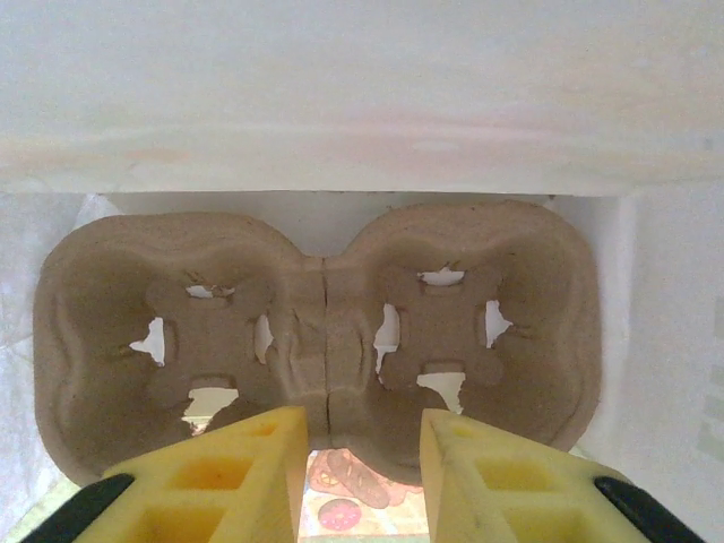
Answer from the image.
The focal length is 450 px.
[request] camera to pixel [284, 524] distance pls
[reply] 7.2 cm
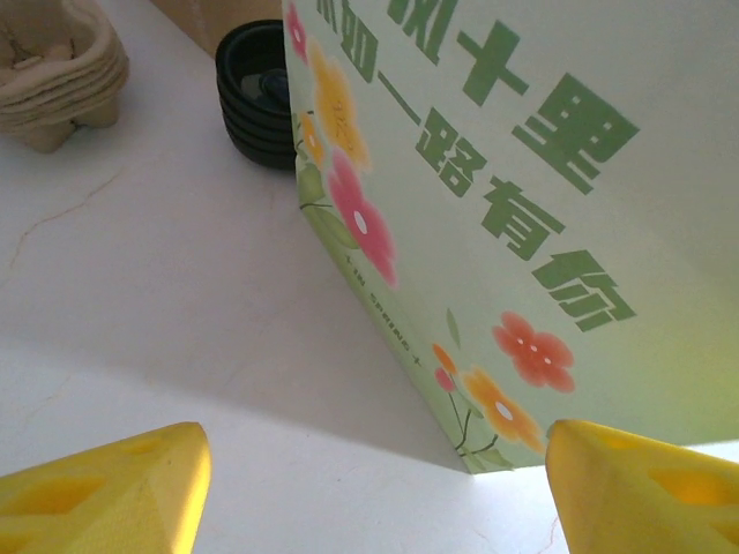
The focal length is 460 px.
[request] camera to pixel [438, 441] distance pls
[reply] 26.4 cm
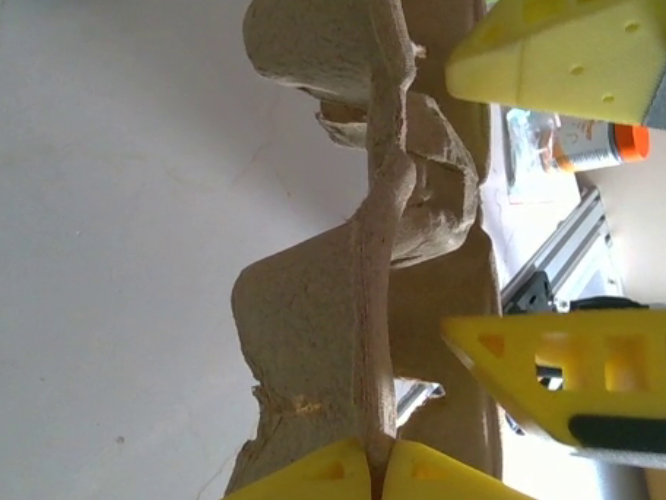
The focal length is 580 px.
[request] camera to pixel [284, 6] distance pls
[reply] 12.2 cm
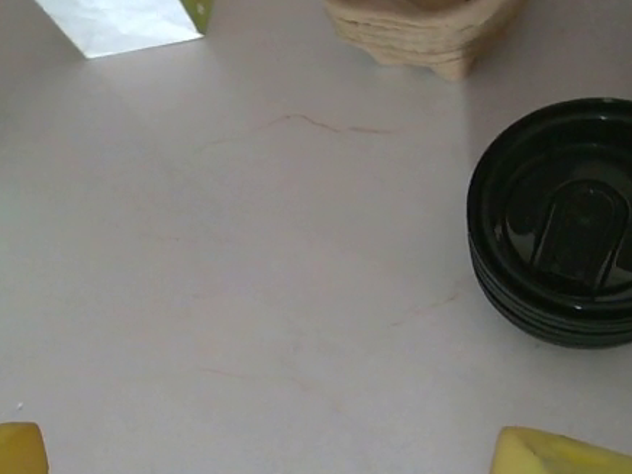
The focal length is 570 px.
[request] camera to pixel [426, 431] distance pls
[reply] 26.5 cm
